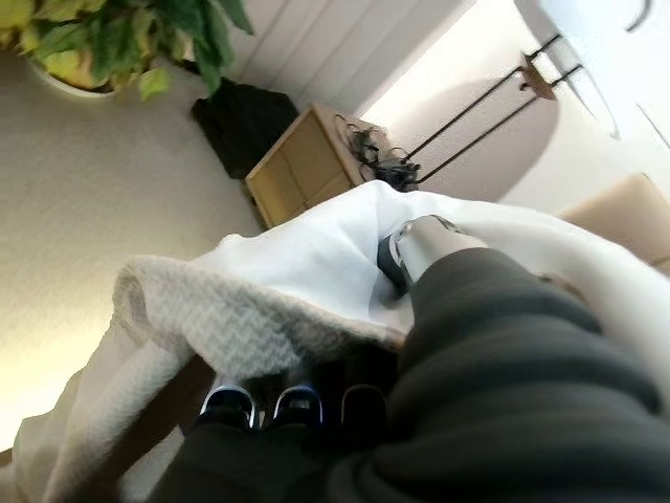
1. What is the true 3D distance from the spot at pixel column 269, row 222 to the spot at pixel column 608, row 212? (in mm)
Around 681 mm, point to point.
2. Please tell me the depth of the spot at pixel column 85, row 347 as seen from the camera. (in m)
Its depth is about 0.508 m.
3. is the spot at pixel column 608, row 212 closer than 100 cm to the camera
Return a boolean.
True
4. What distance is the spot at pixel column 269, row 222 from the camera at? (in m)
Close to 0.842 m.
